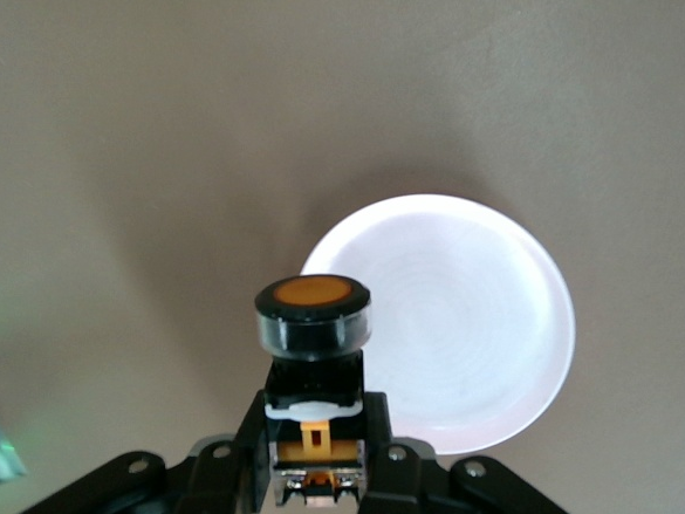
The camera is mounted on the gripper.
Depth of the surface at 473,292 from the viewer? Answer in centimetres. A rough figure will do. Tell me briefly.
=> The depth of the surface at 473,292 is 30 centimetres.
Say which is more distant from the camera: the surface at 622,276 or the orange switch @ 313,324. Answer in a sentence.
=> Checking the surface at 622,276 against the orange switch @ 313,324, the farther from the camera turns out to be the surface at 622,276.
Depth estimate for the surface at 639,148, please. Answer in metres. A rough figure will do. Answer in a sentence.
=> The surface at 639,148 has a depth from the camera of 0.26 metres.
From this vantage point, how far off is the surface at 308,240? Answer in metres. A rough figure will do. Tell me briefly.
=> The surface at 308,240 sits 0.33 metres from the camera.
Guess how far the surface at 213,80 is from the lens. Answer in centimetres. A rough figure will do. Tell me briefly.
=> The surface at 213,80 is at a depth of 32 centimetres.
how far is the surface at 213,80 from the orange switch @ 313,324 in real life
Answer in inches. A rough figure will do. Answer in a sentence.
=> The distance of the orange switch @ 313,324 from the surface at 213,80 is about 10 inches.
